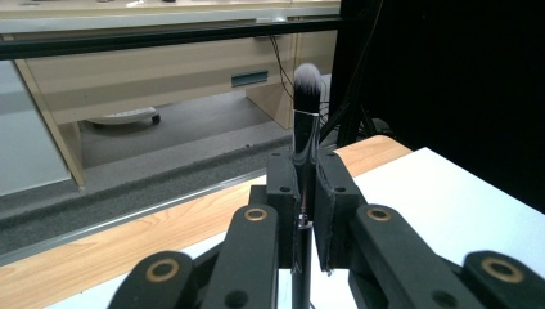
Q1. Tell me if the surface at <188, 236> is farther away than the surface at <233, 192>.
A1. No

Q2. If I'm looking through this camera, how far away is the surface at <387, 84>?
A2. 150.4 centimetres

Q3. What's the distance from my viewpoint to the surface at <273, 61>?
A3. 152.6 centimetres

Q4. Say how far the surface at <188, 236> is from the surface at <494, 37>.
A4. 124.2 centimetres

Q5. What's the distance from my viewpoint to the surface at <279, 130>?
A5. 182.5 centimetres

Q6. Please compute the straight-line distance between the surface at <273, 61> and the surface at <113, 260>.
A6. 135.7 centimetres

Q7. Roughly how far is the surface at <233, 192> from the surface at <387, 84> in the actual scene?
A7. 132.4 centimetres

